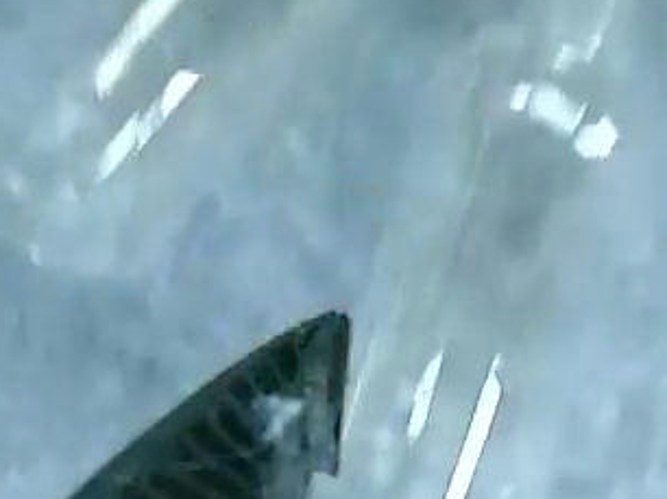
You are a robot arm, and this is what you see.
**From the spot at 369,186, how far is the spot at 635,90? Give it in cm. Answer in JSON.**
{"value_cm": 5.5}

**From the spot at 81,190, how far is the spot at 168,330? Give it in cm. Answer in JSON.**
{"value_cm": 3.3}

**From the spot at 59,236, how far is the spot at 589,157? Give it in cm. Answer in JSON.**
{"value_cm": 10.6}

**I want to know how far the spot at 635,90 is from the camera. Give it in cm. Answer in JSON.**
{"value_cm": 18.2}

